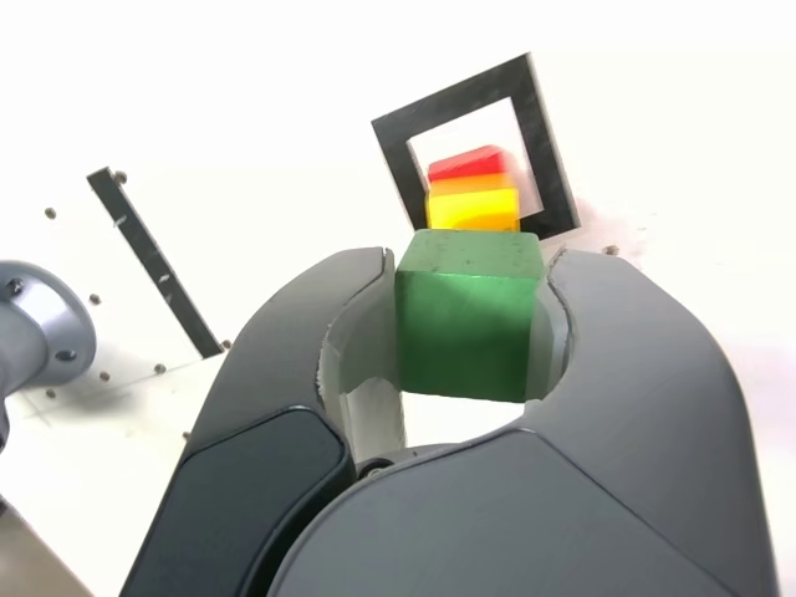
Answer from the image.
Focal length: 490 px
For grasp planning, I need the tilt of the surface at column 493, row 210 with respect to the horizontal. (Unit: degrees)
About 12 deg.
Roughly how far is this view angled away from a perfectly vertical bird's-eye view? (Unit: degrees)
About 25 deg.
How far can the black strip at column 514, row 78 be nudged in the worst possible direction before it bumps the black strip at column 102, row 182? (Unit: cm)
About 17 centimetres.
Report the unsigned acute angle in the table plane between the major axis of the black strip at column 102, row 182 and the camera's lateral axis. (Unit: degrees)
About 67 deg.
